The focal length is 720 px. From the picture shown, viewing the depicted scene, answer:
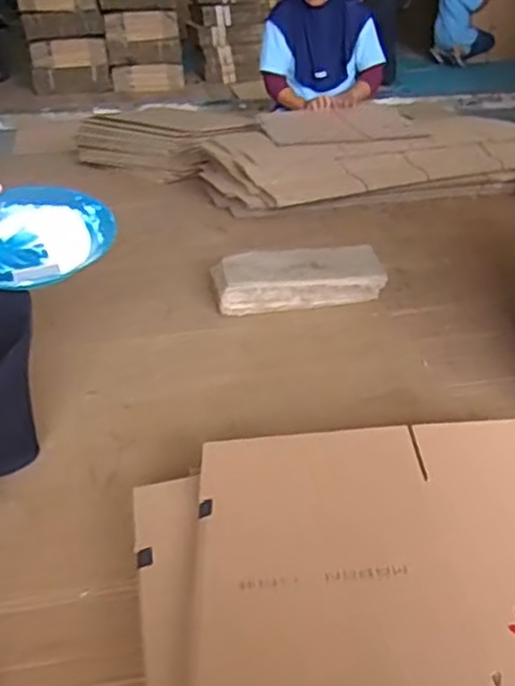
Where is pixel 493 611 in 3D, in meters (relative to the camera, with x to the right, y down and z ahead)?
(0.253, 0.287, 0.765)

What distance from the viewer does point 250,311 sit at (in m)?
1.560

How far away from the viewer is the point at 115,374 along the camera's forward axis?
1.395m

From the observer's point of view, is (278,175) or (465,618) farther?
(278,175)

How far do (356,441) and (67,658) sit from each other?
1.495 feet

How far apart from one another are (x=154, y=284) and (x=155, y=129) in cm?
97.8

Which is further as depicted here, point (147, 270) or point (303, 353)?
point (147, 270)

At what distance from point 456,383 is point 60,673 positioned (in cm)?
79.2

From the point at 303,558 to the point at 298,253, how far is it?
916 mm

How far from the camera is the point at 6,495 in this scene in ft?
3.540

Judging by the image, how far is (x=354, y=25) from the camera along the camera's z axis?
249.8cm

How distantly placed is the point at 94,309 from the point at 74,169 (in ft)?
3.360

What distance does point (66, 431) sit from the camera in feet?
3.992

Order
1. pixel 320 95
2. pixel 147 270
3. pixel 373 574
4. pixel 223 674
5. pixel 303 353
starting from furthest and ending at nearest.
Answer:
pixel 320 95
pixel 147 270
pixel 303 353
pixel 373 574
pixel 223 674

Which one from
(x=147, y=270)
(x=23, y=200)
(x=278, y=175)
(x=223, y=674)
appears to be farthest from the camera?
(x=278, y=175)

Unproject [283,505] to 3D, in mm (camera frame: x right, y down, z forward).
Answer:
(33, 207, 923)

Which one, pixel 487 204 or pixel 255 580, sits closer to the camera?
pixel 255 580

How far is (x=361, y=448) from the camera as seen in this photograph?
100.6 centimetres

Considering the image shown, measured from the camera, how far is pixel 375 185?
2061 millimetres

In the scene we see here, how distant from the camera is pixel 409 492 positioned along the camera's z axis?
3.046ft

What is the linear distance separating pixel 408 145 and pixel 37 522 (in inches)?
60.83

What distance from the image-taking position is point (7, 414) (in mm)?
1073

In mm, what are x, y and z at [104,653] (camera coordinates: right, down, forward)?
(-178, 363, 859)
